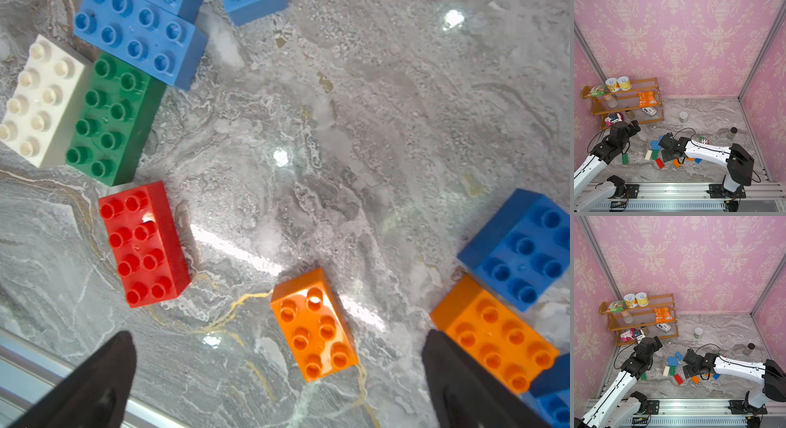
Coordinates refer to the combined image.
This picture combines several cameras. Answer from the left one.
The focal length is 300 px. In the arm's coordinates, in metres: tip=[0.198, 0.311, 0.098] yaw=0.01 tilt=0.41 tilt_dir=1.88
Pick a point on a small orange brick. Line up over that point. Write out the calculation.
Small orange brick: pixel (312, 323)
Spot straight below the gripper: (296, 257)
Offset right in the picture ≈ 0.011 m
Offset up in the picture ≈ -0.028 m
Picture right, in the arm's axes = (cos(yaw), sin(yaw)) = (cos(0.01), sin(0.01)) = (1.000, 0.010)
Picture up, in the arm's axes = (-sin(yaw), cos(yaw)) = (-0.010, 1.000)
Move = offset right × picture right + offset up × picture up = 0.011 × (1.000, 0.010) + (-0.028) × (-0.010, 1.000) = (0.011, -0.028) m
Goal = tip + move = (0.198, 0.311) + (0.011, -0.028) = (0.209, 0.283) m
Length of the move = √(0.011² + (-0.028)²) = 0.030 m
Lined up before moving (within 0.02 m)? 0.030 ≥ 0.02, so no
